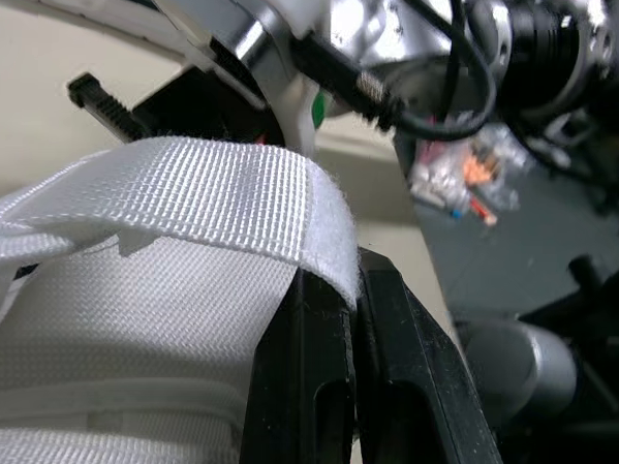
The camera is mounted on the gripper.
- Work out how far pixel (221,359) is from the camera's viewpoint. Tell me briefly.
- Along the camera's viewing axis, pixel (221,359) is 9.7 centimeters out.
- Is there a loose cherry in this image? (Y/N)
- N
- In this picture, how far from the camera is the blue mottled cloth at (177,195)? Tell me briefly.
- The camera can't see the blue mottled cloth from here.
